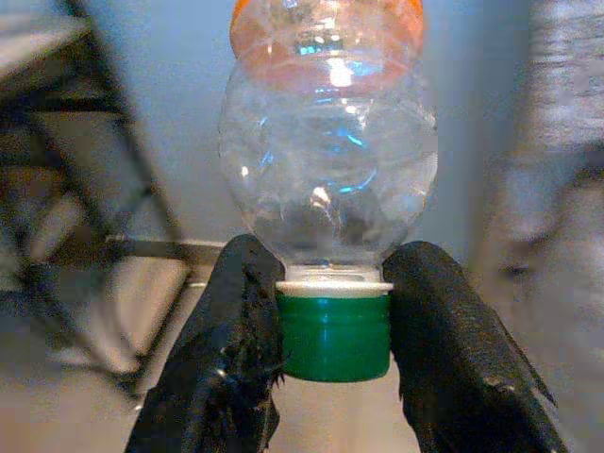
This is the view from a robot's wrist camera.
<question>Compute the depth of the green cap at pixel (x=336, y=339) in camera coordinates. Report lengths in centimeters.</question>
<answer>7 centimeters</answer>
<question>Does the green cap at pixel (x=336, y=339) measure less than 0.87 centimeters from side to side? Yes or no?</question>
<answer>No</answer>
